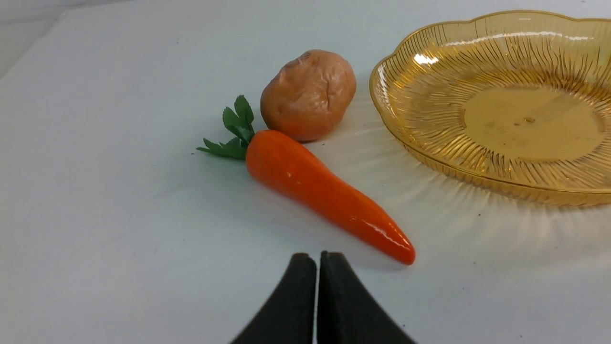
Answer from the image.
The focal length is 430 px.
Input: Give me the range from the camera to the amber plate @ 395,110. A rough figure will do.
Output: Approximately 14 inches.
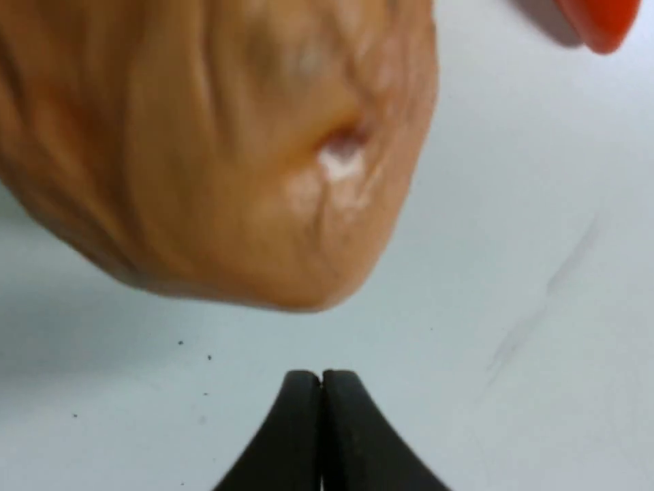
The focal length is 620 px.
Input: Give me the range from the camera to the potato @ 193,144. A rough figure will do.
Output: Approximately 3 inches.
